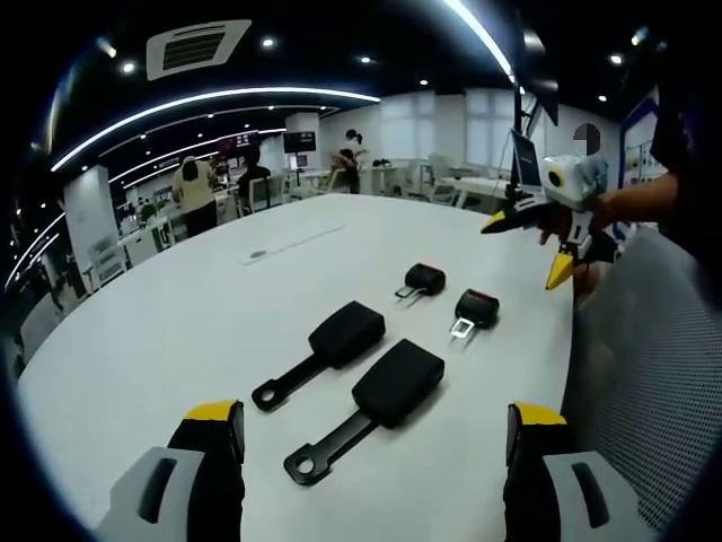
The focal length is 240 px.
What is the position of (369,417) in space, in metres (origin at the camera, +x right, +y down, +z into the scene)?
(-0.001, 0.107, 0.180)

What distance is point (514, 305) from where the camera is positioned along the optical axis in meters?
0.306

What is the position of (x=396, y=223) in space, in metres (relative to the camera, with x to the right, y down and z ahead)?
(0.070, -0.179, 0.632)

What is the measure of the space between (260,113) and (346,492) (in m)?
6.626

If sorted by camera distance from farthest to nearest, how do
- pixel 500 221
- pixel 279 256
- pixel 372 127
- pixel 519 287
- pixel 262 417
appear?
pixel 372 127
pixel 279 256
pixel 519 287
pixel 500 221
pixel 262 417

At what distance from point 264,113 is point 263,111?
0.351 feet

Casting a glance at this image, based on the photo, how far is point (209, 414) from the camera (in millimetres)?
72

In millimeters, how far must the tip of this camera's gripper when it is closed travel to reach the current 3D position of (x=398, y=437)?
83

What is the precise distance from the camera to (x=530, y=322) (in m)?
0.272

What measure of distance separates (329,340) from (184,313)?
0.929 ft

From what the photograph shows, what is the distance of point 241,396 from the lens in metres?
0.197

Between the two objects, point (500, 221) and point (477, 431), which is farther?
point (500, 221)

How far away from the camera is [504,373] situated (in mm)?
212

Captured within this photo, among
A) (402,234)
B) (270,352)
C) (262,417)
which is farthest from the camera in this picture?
(402,234)

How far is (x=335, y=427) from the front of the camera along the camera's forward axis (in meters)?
0.177

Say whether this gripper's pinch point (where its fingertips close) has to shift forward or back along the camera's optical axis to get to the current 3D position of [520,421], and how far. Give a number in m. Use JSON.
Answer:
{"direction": "back", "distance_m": 0.041}

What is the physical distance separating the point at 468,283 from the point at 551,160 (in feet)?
0.756

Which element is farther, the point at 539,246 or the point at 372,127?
the point at 372,127

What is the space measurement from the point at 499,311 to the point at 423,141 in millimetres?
4898

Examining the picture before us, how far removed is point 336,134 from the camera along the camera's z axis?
5.321 metres

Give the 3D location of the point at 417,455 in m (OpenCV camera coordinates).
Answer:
(0.037, 0.130, 0.152)

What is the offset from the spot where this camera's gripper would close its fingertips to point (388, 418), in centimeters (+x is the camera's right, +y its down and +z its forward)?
(1.0, 4.2, 5.1)

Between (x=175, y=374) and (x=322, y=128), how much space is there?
7.119 m

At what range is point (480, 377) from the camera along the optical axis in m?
0.212

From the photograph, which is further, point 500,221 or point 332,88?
point 332,88

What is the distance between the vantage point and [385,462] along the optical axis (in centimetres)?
14.9

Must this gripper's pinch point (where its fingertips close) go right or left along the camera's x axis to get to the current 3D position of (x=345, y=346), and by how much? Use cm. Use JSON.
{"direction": "left", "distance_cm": 2.8}
